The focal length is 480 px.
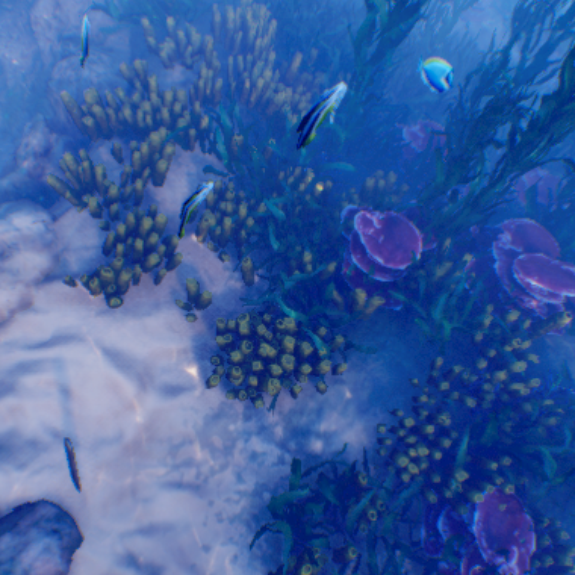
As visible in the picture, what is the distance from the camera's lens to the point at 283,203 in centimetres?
726

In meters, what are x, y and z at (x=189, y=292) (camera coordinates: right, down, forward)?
(-1.37, 0.10, 6.74)

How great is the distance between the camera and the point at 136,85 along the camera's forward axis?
8.13 meters

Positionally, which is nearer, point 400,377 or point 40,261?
point 40,261

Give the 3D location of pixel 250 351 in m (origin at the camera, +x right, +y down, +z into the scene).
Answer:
(-0.52, 0.91, 6.57)

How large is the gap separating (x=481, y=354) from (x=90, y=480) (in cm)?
553

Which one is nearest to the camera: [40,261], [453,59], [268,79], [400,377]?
[40,261]

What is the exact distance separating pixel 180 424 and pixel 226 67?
6.78m

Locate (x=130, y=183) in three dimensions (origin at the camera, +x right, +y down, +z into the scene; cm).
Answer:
(-237, -152, 746)

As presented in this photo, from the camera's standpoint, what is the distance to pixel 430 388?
272 inches

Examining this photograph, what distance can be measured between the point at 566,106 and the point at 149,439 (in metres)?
6.28

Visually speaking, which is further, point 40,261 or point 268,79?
point 268,79

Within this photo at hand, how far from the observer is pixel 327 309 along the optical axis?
671 centimetres

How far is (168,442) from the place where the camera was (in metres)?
6.09

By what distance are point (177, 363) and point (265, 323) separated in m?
1.34

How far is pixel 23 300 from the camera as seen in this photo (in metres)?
6.21

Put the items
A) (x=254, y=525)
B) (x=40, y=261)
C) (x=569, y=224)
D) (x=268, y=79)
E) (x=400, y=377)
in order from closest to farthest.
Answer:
(x=254, y=525) → (x=40, y=261) → (x=400, y=377) → (x=569, y=224) → (x=268, y=79)

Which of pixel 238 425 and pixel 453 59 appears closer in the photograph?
pixel 238 425

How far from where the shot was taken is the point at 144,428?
6.05 metres

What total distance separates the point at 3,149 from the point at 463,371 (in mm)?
11829

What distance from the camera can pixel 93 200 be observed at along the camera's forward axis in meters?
6.63

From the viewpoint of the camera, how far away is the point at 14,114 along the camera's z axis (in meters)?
11.7

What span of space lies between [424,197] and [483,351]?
7.72ft
